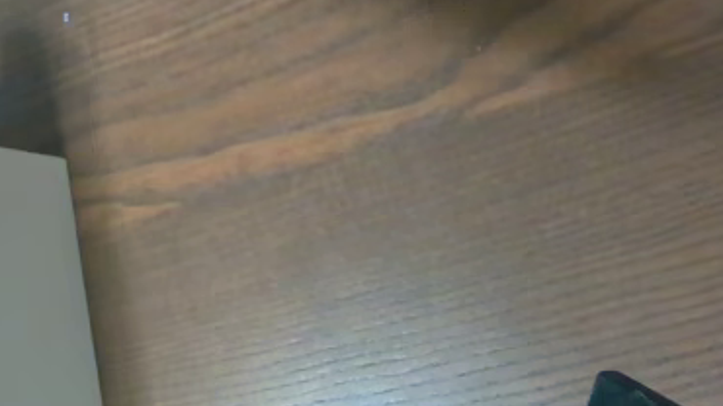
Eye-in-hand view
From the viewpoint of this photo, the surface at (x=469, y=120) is 27.7 centimetres away.
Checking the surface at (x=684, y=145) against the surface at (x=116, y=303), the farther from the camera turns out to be the surface at (x=116, y=303).
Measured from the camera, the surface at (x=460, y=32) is 27.9 centimetres away.
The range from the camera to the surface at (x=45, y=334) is 27.2 centimetres.
